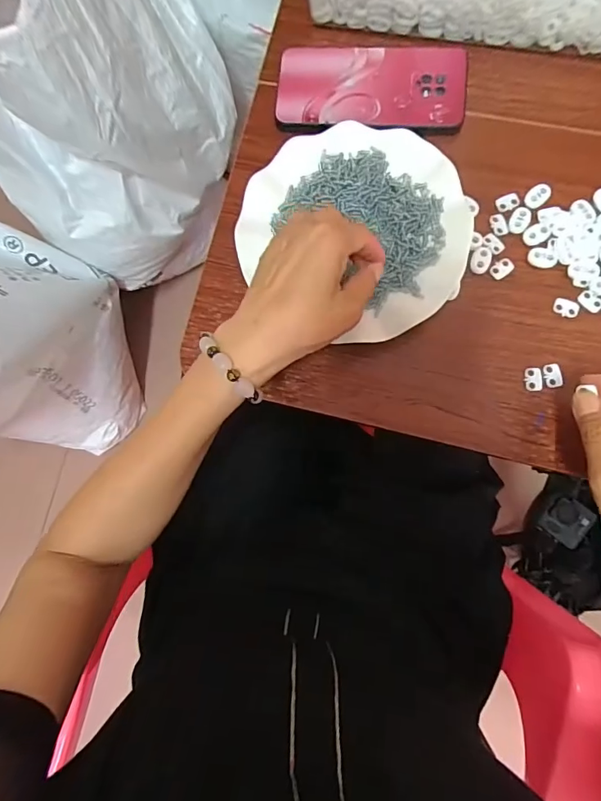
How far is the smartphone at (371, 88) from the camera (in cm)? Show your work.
Edge pixels: (277, 86), (466, 90)
True size across the view ~ 16.6 cm
Size in pixels = sqrt((466 - 277)**2 + (90 - 86)**2) = 189 px
Focal length ~ 440 px
Depth = focal length * true size / size in pixels = 440 * 16.6 / 189 = 38.6 cm
